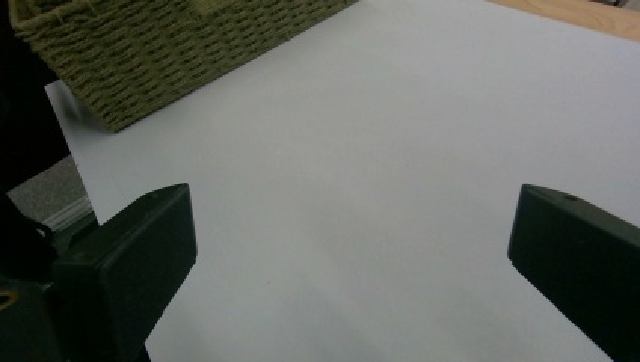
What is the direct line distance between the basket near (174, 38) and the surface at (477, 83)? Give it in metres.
around 0.314 metres
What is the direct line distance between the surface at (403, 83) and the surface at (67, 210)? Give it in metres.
around 1.265 metres
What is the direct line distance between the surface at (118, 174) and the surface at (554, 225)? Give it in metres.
around 0.353 metres
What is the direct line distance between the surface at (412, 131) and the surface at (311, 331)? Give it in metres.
around 0.188 metres
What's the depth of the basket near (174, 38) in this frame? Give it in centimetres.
around 34.3 centimetres
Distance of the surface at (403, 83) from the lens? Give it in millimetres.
around 338 millimetres
